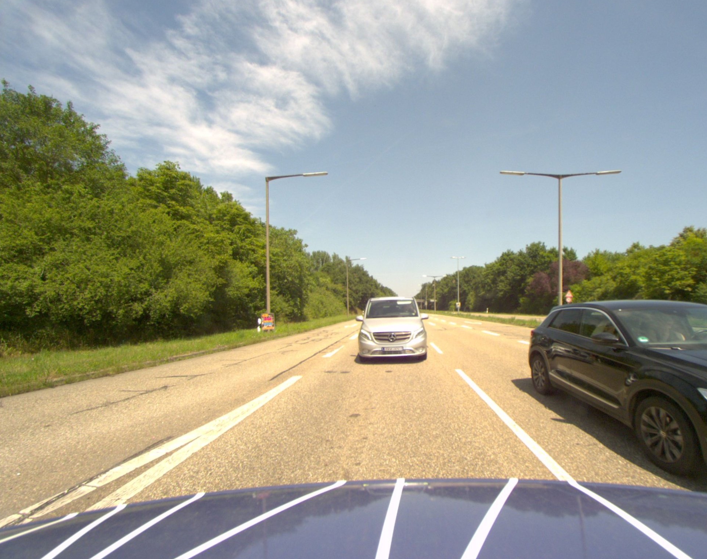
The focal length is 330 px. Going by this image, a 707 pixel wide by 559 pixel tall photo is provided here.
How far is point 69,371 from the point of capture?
28.9 feet

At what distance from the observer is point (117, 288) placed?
1632 centimetres

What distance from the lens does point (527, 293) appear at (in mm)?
57017

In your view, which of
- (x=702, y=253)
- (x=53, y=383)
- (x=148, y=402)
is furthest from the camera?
(x=702, y=253)

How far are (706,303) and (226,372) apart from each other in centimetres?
3504

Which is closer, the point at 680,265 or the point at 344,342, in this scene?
the point at 344,342

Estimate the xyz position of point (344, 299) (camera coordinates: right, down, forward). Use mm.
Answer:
(-1276, 4580, 72420)

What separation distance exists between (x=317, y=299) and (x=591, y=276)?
137 ft

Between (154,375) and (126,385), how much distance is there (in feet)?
3.77

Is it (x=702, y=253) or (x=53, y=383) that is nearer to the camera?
(x=53, y=383)

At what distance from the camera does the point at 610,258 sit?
4785cm

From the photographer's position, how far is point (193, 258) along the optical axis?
1797cm

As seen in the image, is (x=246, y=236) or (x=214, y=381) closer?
(x=214, y=381)

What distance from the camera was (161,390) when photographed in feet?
25.0

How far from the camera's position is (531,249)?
5866 centimetres

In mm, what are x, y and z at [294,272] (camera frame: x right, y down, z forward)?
(-5918, -608, 37461)

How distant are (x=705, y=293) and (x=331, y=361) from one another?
32.2 meters

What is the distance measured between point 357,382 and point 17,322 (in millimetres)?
13415

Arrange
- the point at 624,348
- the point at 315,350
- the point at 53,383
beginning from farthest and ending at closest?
the point at 315,350, the point at 53,383, the point at 624,348

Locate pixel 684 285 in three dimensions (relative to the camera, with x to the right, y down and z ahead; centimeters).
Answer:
(2739, 41, 2389)

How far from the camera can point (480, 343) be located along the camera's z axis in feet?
43.3

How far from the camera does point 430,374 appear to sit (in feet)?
24.8

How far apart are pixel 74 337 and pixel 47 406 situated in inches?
419
